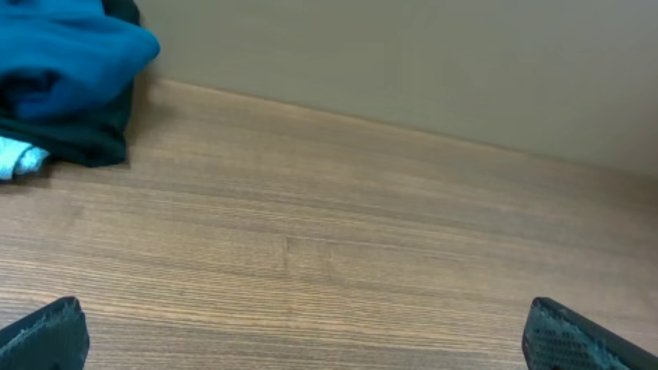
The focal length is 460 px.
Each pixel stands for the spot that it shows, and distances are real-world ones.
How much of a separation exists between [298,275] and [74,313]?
0.876 feet

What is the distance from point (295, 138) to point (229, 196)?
0.152m

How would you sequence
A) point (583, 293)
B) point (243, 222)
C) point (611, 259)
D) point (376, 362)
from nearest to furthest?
point (376, 362)
point (243, 222)
point (583, 293)
point (611, 259)

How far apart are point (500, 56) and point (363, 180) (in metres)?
0.283

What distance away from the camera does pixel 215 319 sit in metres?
0.297

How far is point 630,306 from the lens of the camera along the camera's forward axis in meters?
0.453

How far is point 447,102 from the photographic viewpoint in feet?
2.136

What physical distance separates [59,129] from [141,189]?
0.081m

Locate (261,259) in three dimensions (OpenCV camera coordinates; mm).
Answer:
(-53, 57, 356)

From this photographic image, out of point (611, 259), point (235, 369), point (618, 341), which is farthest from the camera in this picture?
point (611, 259)

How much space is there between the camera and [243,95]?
0.597m

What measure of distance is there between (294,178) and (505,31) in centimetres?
35.5

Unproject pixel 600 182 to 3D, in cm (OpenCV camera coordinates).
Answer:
(41.5, -0.5, 71.1)

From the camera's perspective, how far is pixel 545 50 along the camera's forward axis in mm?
619

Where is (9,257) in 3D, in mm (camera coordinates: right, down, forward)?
(-207, 47, 285)

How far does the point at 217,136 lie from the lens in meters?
0.491

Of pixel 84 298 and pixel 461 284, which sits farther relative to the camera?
pixel 461 284

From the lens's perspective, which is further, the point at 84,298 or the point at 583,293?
the point at 583,293

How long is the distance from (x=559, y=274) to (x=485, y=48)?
308 mm

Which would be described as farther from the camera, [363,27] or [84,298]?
[363,27]

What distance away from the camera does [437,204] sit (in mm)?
507

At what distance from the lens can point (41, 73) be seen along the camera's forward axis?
1.092ft

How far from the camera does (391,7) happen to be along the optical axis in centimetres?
55.7
